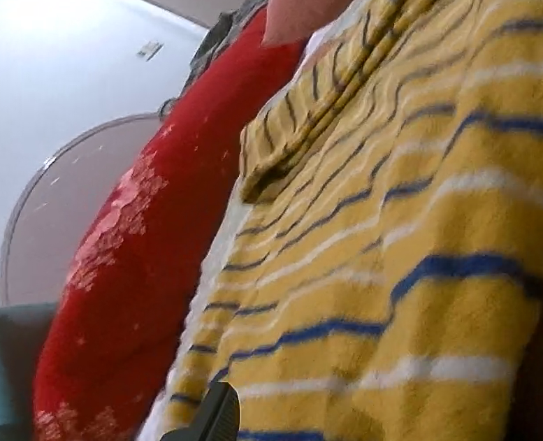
The surface at 95,259 — depth? Around 69.3cm
Estimate, in the real 3D scene, the distance from the red cushion at 136,251 to the sweater at 416,251. Around 65.1cm
How far off is the surface at 100,139 from whoever took this picture? Around 177.8cm
Of the two, the red cushion at 136,251 and the sweater at 416,251, which one is farther back? The red cushion
Looking at this photo, is the surface at 476,61 or the surface at 411,395 farther from where the picture was taken? The surface at 476,61
From where this photo was taken, how far away is the surface at 223,221? Around 69.5cm
Say the depth of the surface at 56,259. Around 147.2cm
